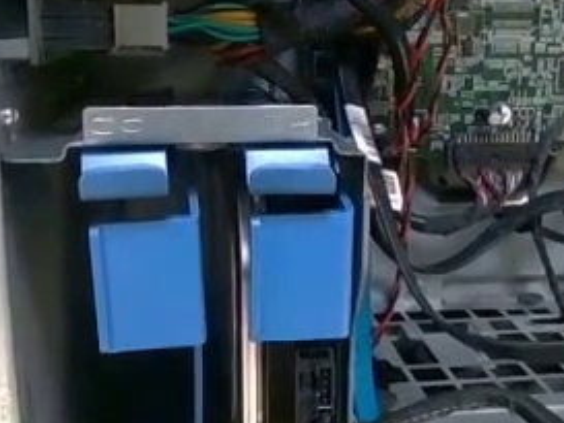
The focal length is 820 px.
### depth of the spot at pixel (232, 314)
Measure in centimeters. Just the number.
17.1

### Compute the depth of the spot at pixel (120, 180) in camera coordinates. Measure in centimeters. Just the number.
14.7

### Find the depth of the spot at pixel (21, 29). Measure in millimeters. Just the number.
151

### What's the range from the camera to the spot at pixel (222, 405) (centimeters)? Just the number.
19.9

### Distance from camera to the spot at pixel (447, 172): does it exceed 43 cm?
Nope

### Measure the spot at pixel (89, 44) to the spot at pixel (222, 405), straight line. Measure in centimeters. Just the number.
9.2

